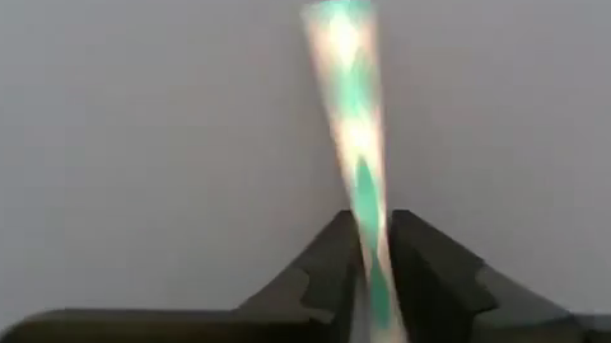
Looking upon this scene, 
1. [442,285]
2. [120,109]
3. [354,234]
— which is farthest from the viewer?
[120,109]

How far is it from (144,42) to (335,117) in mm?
59

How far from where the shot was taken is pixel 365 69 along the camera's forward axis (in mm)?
100

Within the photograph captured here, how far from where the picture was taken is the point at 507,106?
102 millimetres

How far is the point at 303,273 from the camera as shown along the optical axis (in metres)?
0.070

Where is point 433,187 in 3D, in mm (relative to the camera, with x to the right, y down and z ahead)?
(32, 4, 102)

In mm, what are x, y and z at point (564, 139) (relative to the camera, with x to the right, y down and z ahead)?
(66, -8, 100)

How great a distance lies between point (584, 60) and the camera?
0.332 feet

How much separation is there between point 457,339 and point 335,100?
6.0cm

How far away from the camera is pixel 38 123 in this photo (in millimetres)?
118

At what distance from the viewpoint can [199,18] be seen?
11.6 cm

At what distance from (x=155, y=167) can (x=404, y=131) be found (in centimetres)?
6.6

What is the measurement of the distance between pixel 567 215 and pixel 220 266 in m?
0.087

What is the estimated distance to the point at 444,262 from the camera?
2.89 inches

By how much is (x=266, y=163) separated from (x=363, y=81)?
1.28 inches

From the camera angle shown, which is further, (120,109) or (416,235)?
(120,109)

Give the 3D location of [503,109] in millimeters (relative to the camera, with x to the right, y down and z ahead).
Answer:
(51, -16, 102)

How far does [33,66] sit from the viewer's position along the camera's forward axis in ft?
0.394

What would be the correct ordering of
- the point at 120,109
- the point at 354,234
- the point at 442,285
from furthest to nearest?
the point at 120,109
the point at 354,234
the point at 442,285

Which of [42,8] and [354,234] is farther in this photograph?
[42,8]

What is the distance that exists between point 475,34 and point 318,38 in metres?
0.042

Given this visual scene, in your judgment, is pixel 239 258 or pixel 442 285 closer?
pixel 442 285

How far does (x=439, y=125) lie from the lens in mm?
104
